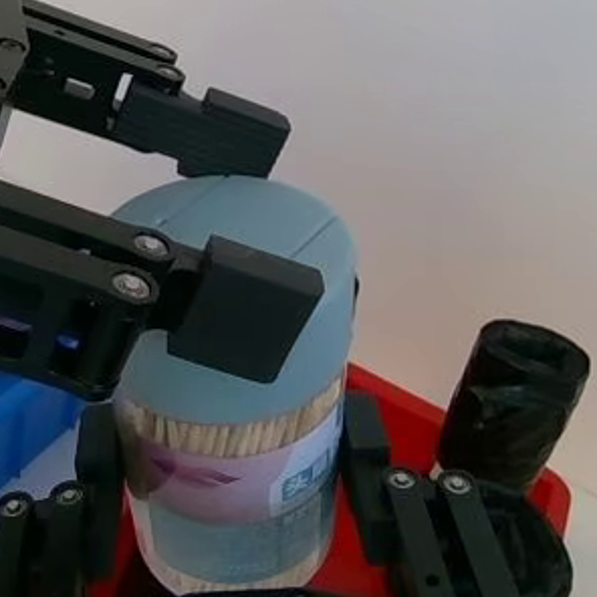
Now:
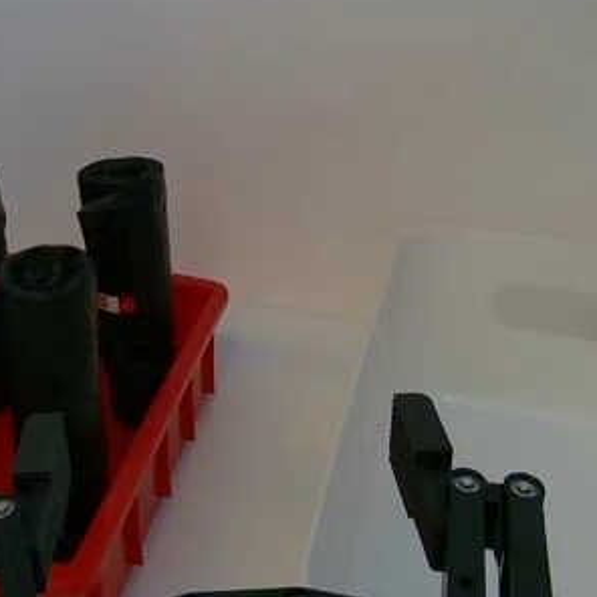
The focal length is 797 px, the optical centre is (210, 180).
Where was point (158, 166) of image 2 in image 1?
[580, 355]
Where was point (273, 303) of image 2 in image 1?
[559, 470]
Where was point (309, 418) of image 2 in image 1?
out of view
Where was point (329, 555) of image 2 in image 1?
out of view
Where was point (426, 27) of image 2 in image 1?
out of view
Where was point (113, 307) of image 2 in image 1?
hidden
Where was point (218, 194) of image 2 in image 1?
hidden
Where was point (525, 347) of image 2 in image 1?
out of view
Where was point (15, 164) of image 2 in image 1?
hidden
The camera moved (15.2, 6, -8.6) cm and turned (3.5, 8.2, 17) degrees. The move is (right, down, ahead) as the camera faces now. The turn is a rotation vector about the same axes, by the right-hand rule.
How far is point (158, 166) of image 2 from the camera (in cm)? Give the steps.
Same point in image 1: (580, 355)
Lens distortion: small
Corrected for the turn = (580, 355) rotated by (-3.5, -8.2, -17) degrees = (493, 300)
Disparity in x = 493 - 158 = 335 px
Pixels from centre = 493 - 210 = 283 px
Depth = (focal length * move right - pixels from centre * move ahead) / disparity = (797 * 15.2 - 283 * (-8.6)) / 335 = (12114.4 - (-2433.8)) / 335 = 14548.2 / 335 = 43.4 cm
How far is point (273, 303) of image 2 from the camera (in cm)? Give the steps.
Same point in image 1: (559, 470)
Lens distortion: small
Corrected for the turn = (559, 470) rotated by (-3.5, -8.2, -17) degrees = (509, 412)
Disparity in x = 509 - 273 = 236 px
Pixels from centre = 509 - 210 = 299 px
Depth = (focal length * move right - pixels from centre * move ahead) / disparity = (797 * 15.2 - 299 * (-8.6)) / 236 = (12114.4 - (-2571.4)) / 236 = 14685.8 / 236 = 62.2 cm
